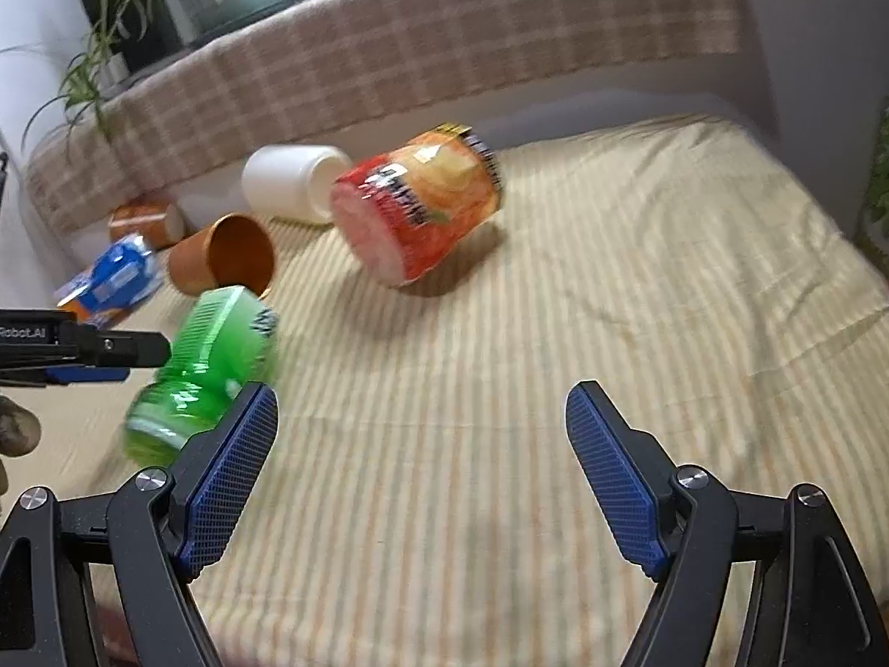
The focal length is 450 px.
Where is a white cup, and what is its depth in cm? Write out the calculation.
Pixel: (286, 181)
Edges: (289, 219), (301, 145)
Apparent span = sqrt((301 - 289)**2 + (219 - 145)**2) = 75 px
True span ~ 6.7 cm
Distance from the camera = focal length * true span / apparent span = 450 * 6.7 / 75 = 40.2 cm
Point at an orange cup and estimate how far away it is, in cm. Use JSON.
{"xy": [233, 251], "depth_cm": 35.8}
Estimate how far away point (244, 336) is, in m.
0.247
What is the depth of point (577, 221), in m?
0.303
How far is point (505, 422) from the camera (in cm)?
20.6
